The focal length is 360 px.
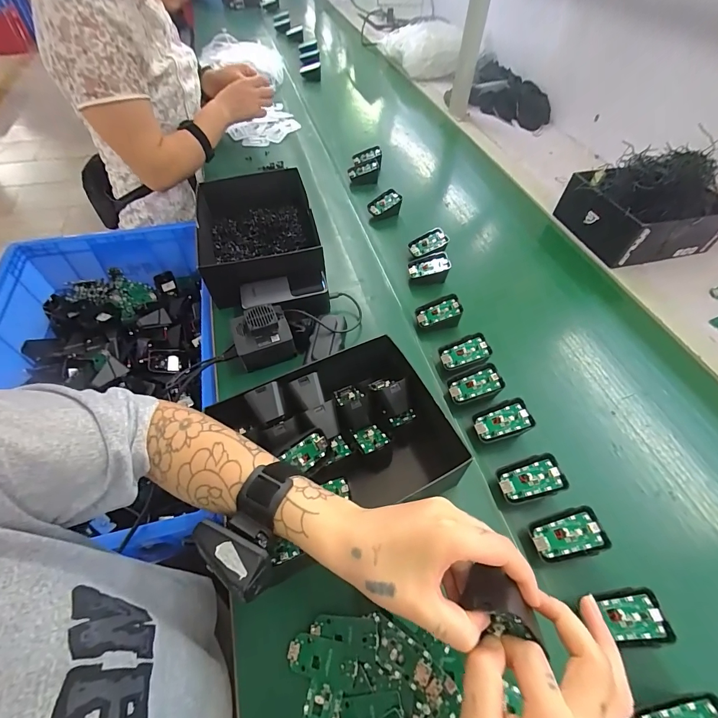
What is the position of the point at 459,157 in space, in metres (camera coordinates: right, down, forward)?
(0.314, -0.632, 1.134)

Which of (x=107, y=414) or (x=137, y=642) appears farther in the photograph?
(x=107, y=414)

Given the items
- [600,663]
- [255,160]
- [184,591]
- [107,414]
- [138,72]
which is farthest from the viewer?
[255,160]

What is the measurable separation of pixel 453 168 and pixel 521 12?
1.621ft

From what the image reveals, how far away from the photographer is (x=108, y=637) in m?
0.213

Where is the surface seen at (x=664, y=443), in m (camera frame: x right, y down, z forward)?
(0.398, 0.110, 0.471)

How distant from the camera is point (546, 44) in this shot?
3.945ft

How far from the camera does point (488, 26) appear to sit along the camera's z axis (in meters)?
1.147

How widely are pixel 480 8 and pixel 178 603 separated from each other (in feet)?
4.062

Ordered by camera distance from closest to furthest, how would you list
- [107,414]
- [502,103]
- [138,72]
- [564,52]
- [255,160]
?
[107,414] → [138,72] → [255,160] → [502,103] → [564,52]

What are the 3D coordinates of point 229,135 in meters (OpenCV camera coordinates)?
(-0.349, -0.605, 0.980)

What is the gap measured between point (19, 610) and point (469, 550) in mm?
249

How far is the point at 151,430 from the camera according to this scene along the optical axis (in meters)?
0.305

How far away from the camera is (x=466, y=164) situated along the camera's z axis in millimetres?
1136

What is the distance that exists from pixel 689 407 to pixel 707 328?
0.182m

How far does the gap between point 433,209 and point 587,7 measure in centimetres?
70.6

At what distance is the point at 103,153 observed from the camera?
0.803 m

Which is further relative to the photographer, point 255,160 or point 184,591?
point 255,160

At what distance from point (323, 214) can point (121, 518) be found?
62.0cm

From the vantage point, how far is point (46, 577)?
20.8 centimetres

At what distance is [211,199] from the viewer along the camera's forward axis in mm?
672

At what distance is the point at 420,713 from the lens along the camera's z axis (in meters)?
0.301
